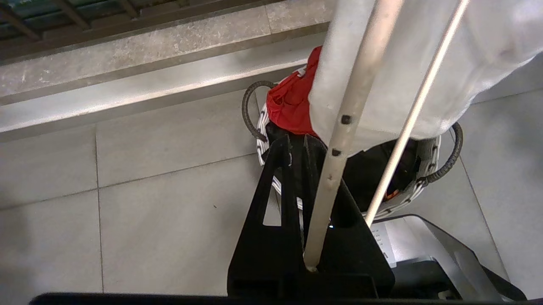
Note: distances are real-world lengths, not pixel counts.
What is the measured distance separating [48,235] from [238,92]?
80.3 cm

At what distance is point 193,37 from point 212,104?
0.933 ft

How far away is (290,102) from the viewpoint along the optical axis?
0.605 m

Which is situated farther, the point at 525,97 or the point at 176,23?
the point at 525,97

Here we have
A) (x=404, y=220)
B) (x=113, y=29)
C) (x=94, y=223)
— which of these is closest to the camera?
(x=404, y=220)

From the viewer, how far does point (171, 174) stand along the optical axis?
0.941 m

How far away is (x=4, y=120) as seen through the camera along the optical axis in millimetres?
903

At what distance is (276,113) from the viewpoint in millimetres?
629

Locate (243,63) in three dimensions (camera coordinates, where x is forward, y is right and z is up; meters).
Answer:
(0.882, -0.091, 0.299)

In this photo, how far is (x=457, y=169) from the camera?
0.904 meters

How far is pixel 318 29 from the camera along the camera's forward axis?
756mm

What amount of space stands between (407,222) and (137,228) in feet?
2.625

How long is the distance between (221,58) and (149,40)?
0.199 m

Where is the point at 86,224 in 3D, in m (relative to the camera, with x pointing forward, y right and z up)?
(0.910, -0.618, -0.227)

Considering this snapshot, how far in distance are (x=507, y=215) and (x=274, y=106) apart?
2.744ft

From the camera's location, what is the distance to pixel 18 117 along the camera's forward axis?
90.2 cm

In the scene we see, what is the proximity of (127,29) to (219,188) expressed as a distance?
0.534m

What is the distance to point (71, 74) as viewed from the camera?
0.755 meters

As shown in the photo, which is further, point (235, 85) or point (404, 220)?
point (235, 85)

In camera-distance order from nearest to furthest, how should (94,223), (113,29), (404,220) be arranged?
(404,220) → (113,29) → (94,223)

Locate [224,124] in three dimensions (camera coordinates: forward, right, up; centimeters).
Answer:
(98.0, -16.9, 11.4)

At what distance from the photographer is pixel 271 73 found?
0.959 metres
